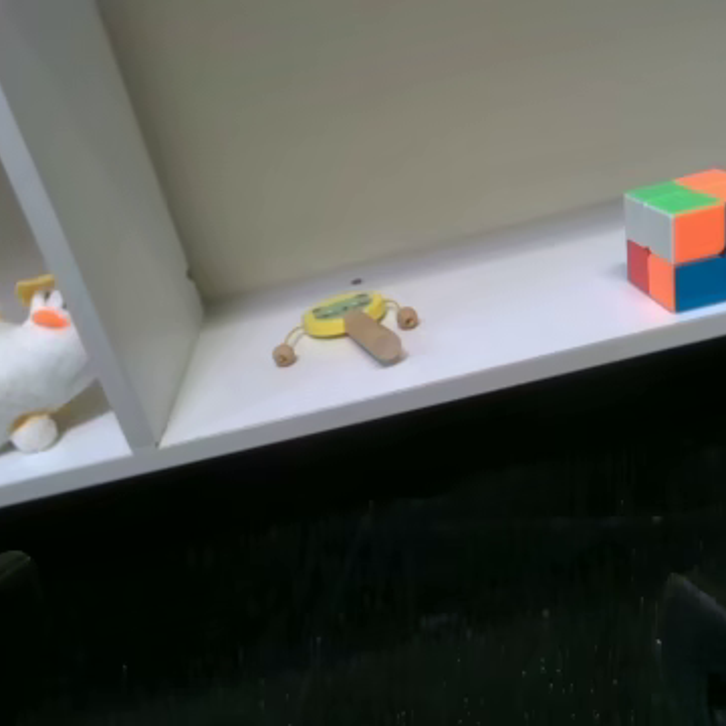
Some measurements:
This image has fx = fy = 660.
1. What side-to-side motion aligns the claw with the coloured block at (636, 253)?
13.9 centimetres to the right, roughly.
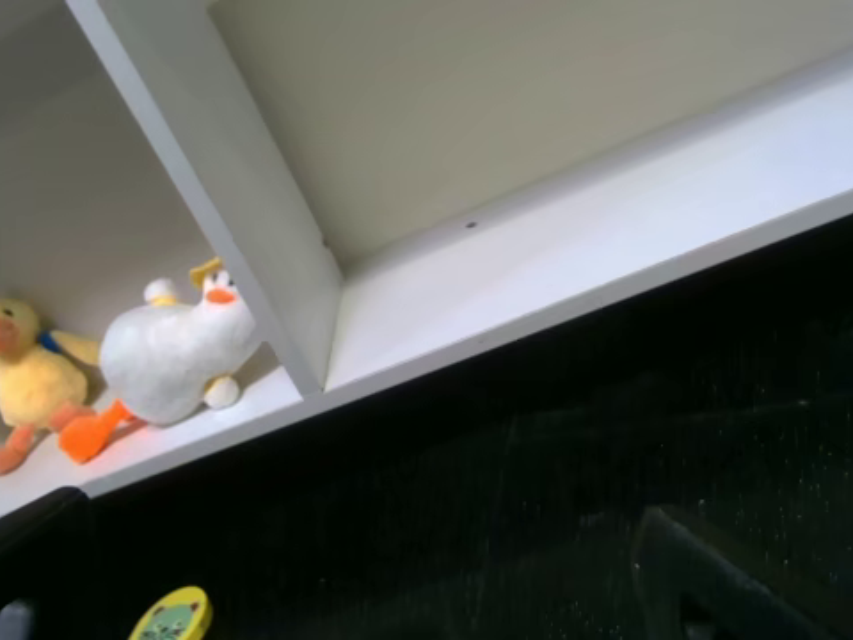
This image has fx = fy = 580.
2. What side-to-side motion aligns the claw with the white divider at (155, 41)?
11.3 centimetres to the left, roughly.
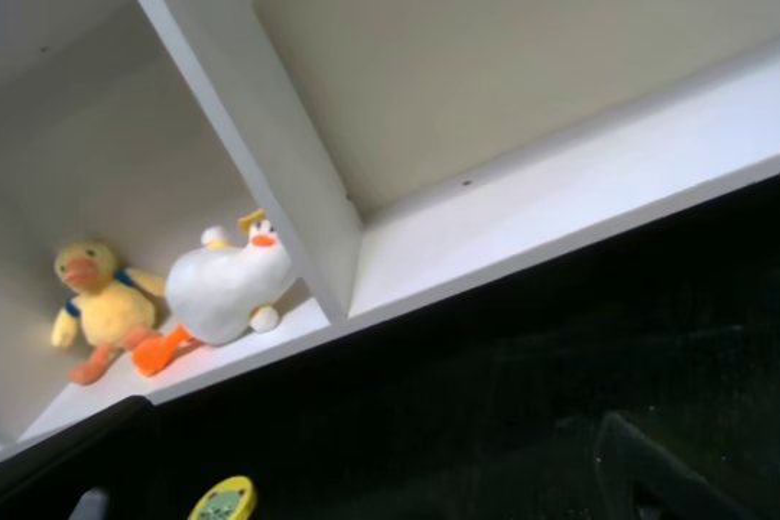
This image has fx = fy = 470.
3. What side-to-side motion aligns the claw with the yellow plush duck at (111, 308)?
26.2 centimetres to the left, roughly.
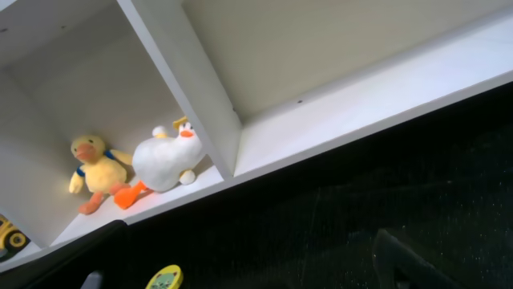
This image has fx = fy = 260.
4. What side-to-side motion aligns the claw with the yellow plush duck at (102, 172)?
26.5 centimetres to the left, roughly.
